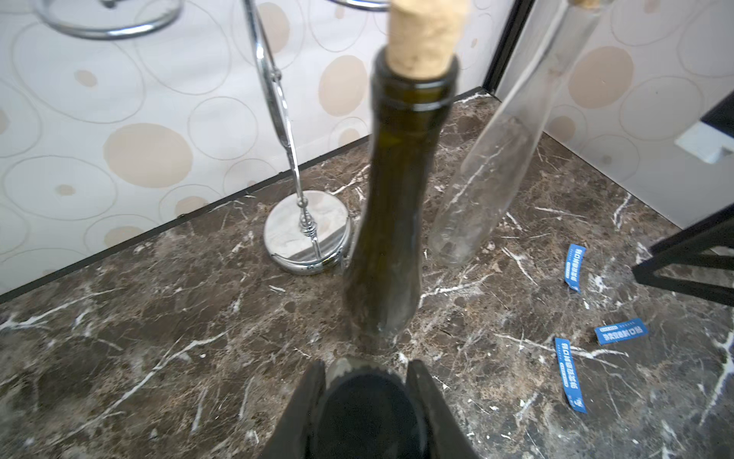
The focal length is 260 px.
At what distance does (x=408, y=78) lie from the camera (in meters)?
0.075

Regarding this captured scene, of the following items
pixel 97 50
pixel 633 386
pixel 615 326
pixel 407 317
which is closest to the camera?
pixel 407 317

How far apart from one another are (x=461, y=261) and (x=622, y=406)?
240 millimetres

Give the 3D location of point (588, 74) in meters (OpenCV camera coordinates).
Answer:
(0.456, -0.291, 0.519)

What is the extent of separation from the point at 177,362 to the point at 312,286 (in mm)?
190

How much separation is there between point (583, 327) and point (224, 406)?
18.97 inches

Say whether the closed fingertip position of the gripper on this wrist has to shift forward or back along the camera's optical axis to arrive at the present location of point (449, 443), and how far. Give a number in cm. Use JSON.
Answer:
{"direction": "back", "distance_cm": 3.6}

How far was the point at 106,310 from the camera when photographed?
36.6cm

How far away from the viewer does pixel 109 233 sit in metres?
0.426

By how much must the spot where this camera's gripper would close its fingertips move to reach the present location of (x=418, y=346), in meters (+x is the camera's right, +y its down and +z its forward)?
(0.073, 0.098, 0.249)

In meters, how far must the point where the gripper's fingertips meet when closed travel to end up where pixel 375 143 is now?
0.081

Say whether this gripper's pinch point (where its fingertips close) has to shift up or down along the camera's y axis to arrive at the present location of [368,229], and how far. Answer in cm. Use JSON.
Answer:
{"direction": "up", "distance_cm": 5.0}

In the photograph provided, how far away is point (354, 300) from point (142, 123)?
1.257 feet

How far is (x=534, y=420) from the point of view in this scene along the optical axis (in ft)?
0.996

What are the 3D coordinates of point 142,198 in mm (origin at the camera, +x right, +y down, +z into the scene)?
(-362, -45, 419)

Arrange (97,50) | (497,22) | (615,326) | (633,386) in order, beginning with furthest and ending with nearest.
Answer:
(497,22) → (615,326) → (633,386) → (97,50)

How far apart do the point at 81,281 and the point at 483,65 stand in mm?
897

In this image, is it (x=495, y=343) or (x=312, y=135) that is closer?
(x=495, y=343)

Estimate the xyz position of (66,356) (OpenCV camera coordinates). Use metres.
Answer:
(-0.390, 0.158, 0.335)

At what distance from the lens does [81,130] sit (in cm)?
32.4

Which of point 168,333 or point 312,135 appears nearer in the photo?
point 168,333

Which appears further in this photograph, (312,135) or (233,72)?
(312,135)

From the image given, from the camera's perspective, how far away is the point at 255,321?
0.360 m

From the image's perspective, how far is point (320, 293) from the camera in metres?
0.380

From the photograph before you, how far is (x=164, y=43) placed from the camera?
0.311m

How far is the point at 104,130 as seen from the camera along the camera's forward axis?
33.6 cm

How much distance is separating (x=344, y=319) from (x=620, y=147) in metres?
0.640
